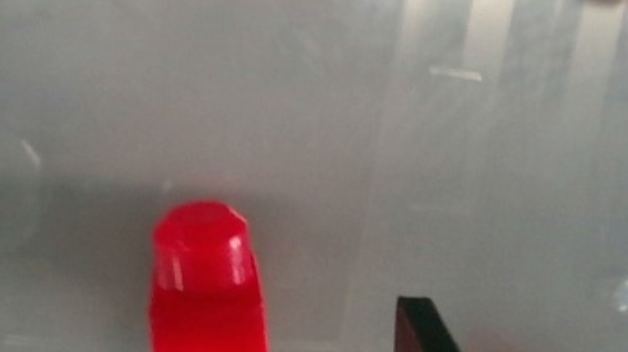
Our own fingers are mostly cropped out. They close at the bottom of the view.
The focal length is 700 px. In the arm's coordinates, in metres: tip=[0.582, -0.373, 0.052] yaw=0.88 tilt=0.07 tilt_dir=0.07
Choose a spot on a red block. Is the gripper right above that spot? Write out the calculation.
Red block: pixel (206, 309)
Spot straight below the gripper: (191, 297)
Offset right in the picture ≈ 0.004 m
Offset up in the picture ≈ -0.003 m
Picture right, in the arm's axes = (cos(yaw), sin(yaw)) = (cos(0.88), sin(0.88)) = (0.637, 0.771)
Picture up, in the arm's axes = (-sin(yaw), cos(yaw)) = (-0.771, 0.637)
Move = offset right × picture right + offset up × picture up = 0.004 × (0.637, 0.771) + (-0.003) × (-0.771, 0.637) = (0.005, 0.001) m
Goal = tip + move = (0.582, -0.373) + (0.005, 0.001) = (0.587, -0.372) m
Distance to move = √(0.005² + 0.001²) = 0.005 m
Lined up (within 0.02 m)? 0.005 < 0.02, so yes
